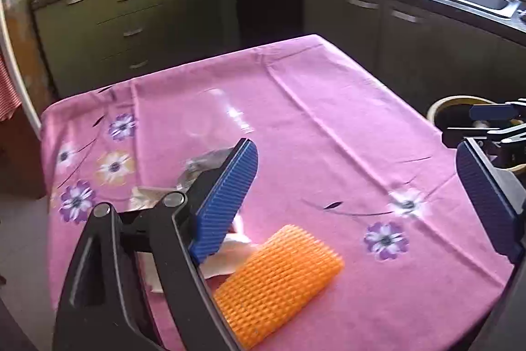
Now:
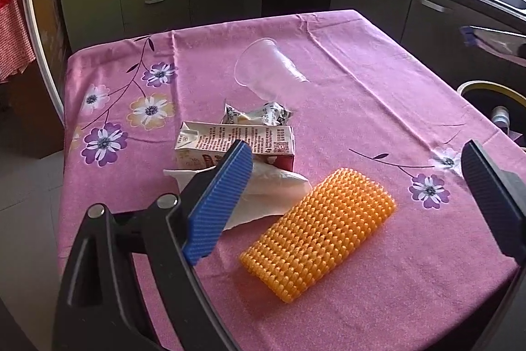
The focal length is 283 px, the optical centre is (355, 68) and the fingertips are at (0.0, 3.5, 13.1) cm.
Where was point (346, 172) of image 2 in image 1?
[290, 231]
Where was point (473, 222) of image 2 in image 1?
[432, 272]
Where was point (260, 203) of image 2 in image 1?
[211, 261]
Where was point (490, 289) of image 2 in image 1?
[450, 341]
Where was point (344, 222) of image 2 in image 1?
[286, 284]
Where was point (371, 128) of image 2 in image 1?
[325, 173]
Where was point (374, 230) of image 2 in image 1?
[320, 289]
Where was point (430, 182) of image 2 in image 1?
[386, 230]
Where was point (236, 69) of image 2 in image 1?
[191, 118]
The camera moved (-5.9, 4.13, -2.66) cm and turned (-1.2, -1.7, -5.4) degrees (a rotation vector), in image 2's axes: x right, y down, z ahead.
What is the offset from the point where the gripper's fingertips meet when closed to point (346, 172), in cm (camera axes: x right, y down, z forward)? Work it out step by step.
Match in image 1: (290, 231)
Lens distortion: too large to triangulate
Depth by eye ≈ 26.2 cm
Right of the camera ≈ -0.9 cm
Down from the camera ≈ 10.1 cm
Offset = (right, down, depth) − fingertips = (-0.9, 10.1, 26.2) − (0.0, 3.5, 13.1) = (-0.9, 6.6, 13.1) cm
Would the fingertips close on that exact spot? no
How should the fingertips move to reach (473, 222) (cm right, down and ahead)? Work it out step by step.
Match in image 1: (432, 272)
Lens distortion: too large to triangulate
Depth by eye ≈ 24.8 cm
Right of the camera ≈ 12.4 cm
Down from the camera ≈ 16.2 cm
Offset = (right, down, depth) − fingertips = (12.4, 16.2, 24.8) − (0.0, 3.5, 13.1) = (12.4, 12.7, 11.7) cm
Would the fingertips close on that exact spot? no
